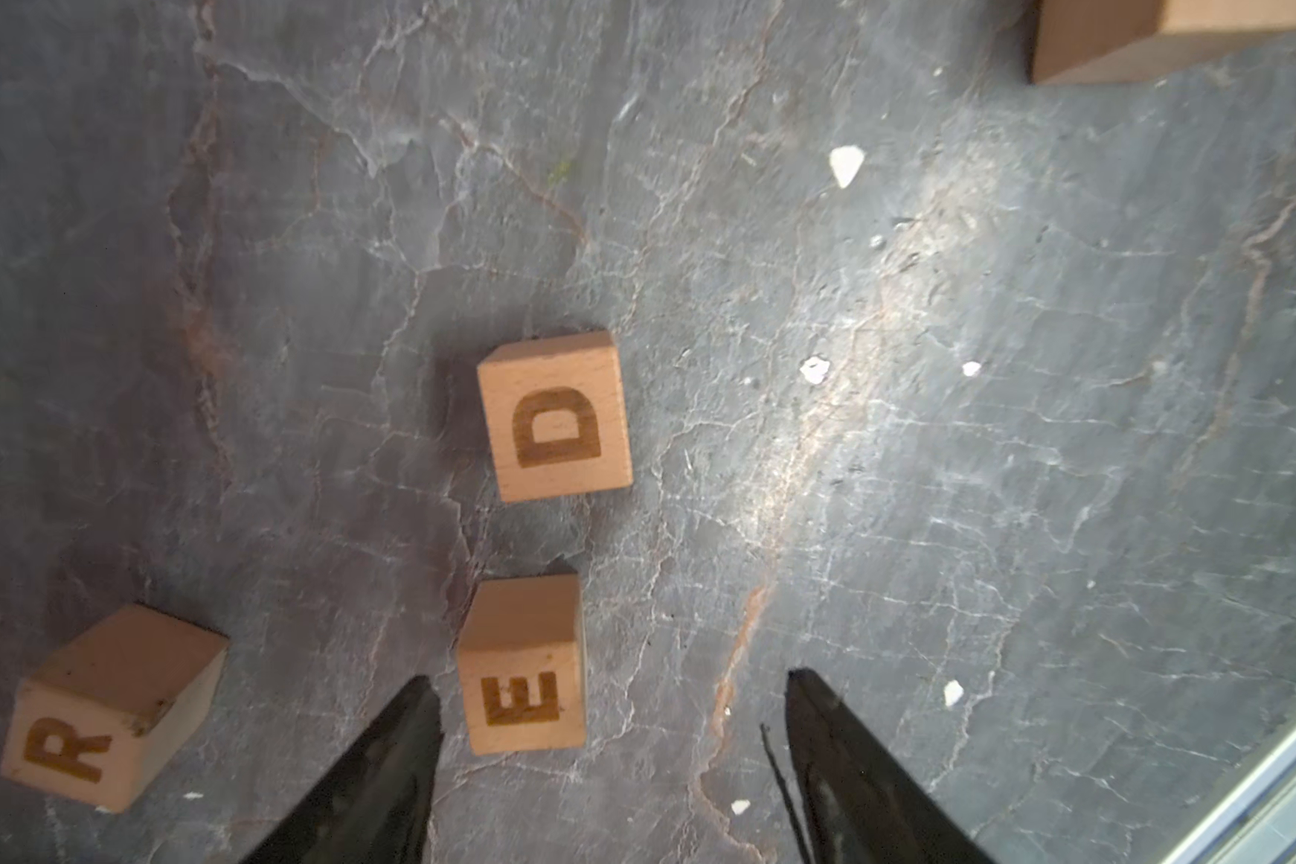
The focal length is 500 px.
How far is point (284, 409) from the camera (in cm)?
13.6
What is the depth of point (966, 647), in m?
0.163
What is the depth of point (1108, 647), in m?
0.165
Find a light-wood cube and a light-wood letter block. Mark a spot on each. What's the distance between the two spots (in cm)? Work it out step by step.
Light-wood cube: pixel (114, 701), depth ≈ 12.7 cm
Light-wood letter block: pixel (521, 635), depth ≈ 12.6 cm
Gap in the image plane ≈ 10.5 cm
Depth gap = 12.7 − 12.6 = 0.1 cm
Total distance = √(gap in the image plane² + depth gap²) = √(10.5² + 0.1²) = 10.5 cm
